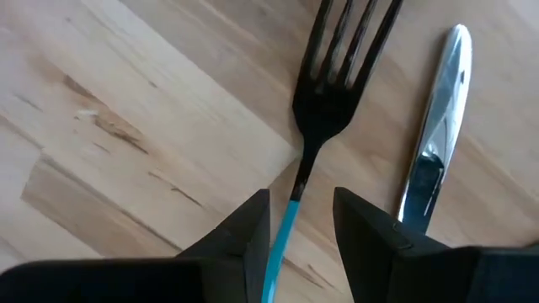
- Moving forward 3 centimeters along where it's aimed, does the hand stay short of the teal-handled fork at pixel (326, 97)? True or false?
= false
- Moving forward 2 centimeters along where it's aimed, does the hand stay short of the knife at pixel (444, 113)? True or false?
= false
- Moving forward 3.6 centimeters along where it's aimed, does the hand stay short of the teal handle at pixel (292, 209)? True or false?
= false
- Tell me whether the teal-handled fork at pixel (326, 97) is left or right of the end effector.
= right
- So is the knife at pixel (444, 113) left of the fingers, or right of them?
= right
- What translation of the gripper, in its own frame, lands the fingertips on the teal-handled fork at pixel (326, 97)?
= right by 1.1 centimeters, up by 3.8 centimeters, forward by 1.7 centimeters
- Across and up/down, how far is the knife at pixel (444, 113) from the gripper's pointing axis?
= right by 5.7 centimeters, up by 3.3 centimeters
